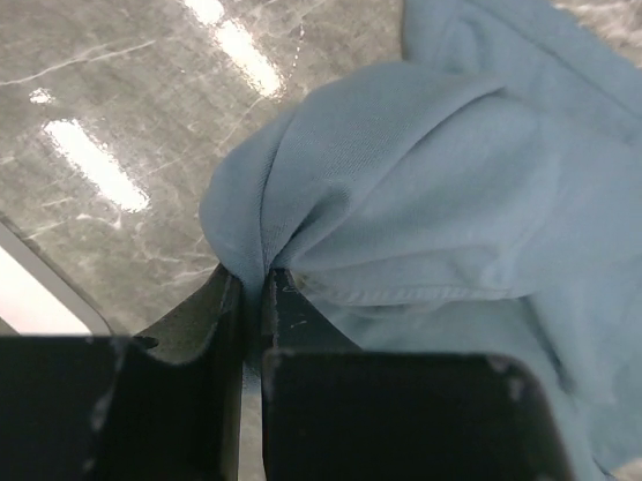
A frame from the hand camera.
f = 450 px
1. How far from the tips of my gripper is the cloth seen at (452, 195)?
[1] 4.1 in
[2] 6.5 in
[1]
